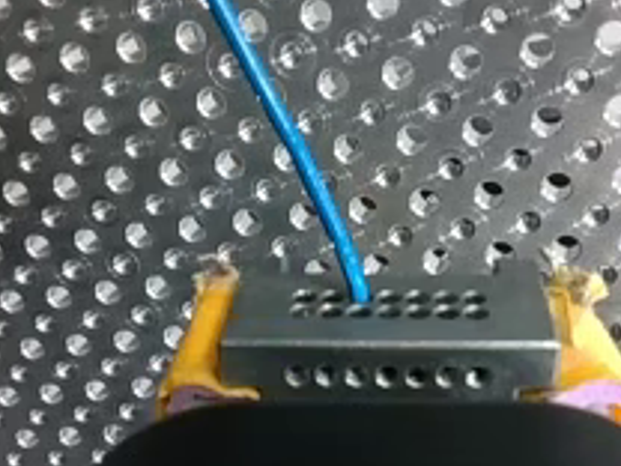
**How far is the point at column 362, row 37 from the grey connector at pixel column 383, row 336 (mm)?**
That's roughly 151 millimeters.

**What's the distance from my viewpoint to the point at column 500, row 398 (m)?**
It's about 0.122 meters away.

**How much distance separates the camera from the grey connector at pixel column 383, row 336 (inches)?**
Roughly 4.8 inches.

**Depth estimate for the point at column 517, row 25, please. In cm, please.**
Approximately 23.8 centimeters.

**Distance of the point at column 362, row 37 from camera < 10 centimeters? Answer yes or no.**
no

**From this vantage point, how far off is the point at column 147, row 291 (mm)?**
Estimated at 316 millimeters.

